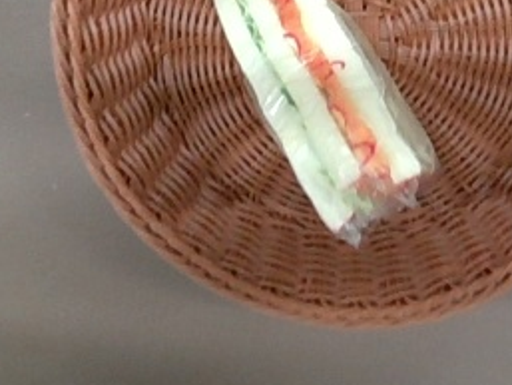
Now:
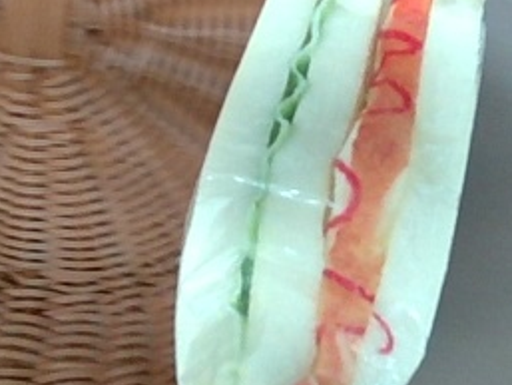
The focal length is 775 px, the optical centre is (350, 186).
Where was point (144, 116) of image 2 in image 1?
[437, 86]
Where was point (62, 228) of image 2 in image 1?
hidden
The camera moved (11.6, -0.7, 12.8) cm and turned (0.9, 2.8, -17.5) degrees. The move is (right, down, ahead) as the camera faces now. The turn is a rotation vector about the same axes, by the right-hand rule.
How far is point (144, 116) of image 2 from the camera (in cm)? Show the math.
In image 1: (437, 86)
Lens distortion: small
With the camera's turn undone = (437, 86) rotated by (-0.9, -2.8, 17.5) degrees = (423, 123)
Disparity in x = 423 - 144 = 279 px
Pixels from centre = 423 - 350 = 73 px
Depth = (focal length · move right - pixels from centre · move ahead) / disparity = (775 · 11.6 - 73 · 12.8) / 279 = (8990 - 934.4) / 279 = 8055.6 / 279 = 28.9 cm
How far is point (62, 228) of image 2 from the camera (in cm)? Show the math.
In image 1: hidden, so can't triangulate
Depth ≈ 30.4 cm
